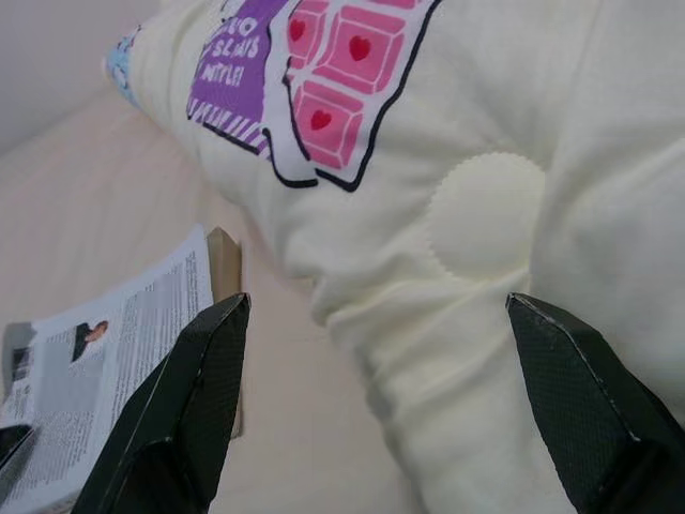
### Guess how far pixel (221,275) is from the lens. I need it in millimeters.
264 millimeters

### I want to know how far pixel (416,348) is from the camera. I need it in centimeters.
12.7 centimeters

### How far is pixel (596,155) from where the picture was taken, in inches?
3.5 inches

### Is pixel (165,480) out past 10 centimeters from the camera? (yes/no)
No

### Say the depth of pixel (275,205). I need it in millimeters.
164 millimeters

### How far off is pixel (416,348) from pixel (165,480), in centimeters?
7.8 centimeters

